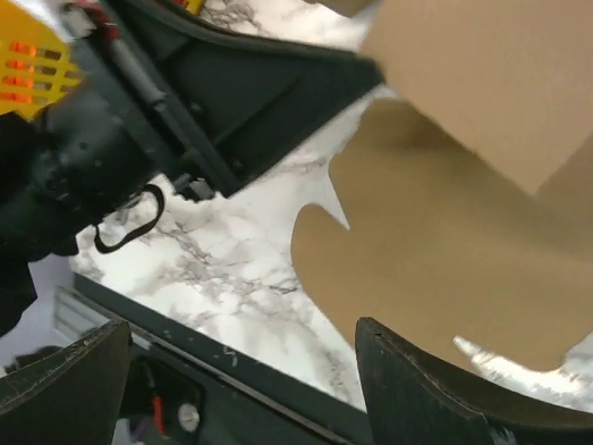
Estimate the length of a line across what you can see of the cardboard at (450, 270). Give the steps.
Actual span ≈ 17.0 cm
Endpoints: (338, 194), (566, 349)
Span in the image = √((566 − 338)² + (349 − 194)²) = 276 px
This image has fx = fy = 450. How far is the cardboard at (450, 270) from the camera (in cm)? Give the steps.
Distance = focal length × actual span ÷ span in the image = 450 × 17.0 ÷ 276 = 27.7 cm
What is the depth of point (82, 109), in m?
0.198
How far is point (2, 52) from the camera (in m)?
0.360
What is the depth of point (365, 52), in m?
0.198
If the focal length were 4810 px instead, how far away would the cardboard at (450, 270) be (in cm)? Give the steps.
Distance = focal length × actual span ÷ span in the image = 4810 × 17.0 ÷ 276 = 296.3 cm
